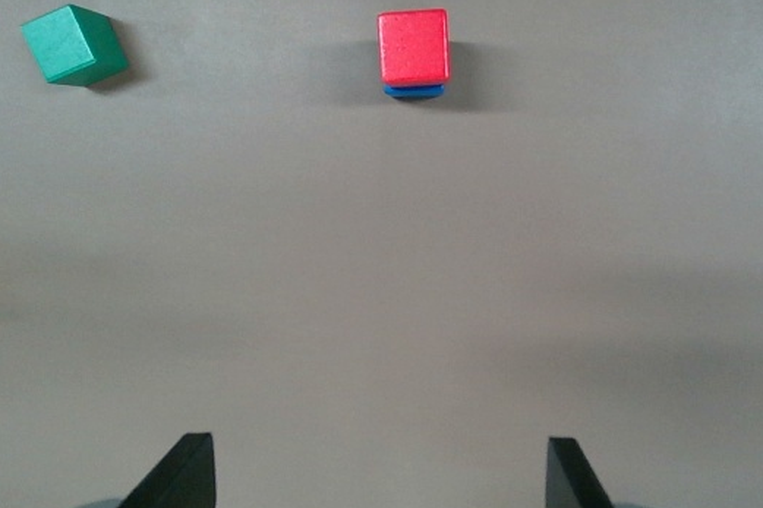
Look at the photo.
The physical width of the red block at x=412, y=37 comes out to 0.051 metres.
